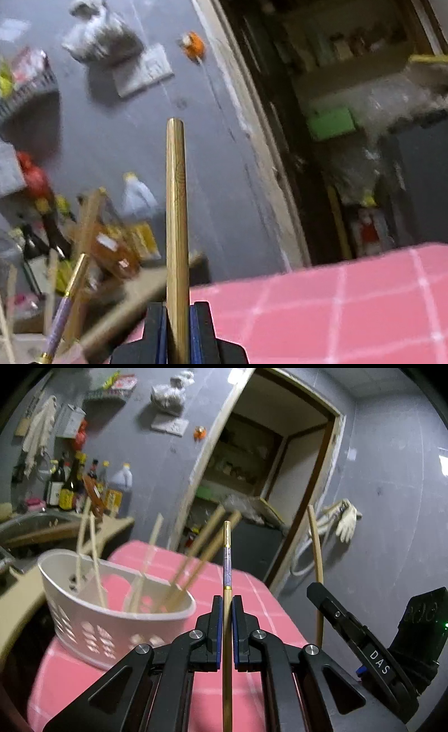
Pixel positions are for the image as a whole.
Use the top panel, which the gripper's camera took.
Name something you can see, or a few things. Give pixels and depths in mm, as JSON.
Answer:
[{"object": "open doorway", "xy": [342, 58], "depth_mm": 1962}, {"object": "plain wooden chopstick", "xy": [176, 208], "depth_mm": 139}]

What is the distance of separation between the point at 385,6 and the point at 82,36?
5.674 ft

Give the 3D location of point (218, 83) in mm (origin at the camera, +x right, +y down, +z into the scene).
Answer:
(-11, -242, 887)

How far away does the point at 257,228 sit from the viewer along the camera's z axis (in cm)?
91.3

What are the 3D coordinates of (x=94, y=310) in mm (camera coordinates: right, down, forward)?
(-261, 261, 679)

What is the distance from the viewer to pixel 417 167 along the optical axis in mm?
1075

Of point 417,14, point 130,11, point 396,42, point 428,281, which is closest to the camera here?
point 428,281

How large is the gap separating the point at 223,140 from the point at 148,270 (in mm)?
382

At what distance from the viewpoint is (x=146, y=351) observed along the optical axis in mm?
88

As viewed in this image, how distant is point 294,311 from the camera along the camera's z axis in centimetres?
41.9

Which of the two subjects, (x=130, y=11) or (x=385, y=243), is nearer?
(x=130, y=11)

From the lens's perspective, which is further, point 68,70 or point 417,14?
point 417,14

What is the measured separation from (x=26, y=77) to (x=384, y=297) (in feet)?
3.575

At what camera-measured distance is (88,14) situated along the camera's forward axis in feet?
2.903

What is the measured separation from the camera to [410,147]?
3.526ft

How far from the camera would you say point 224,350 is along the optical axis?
93 mm

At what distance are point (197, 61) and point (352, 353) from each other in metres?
0.769

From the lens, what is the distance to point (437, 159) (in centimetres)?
104.9
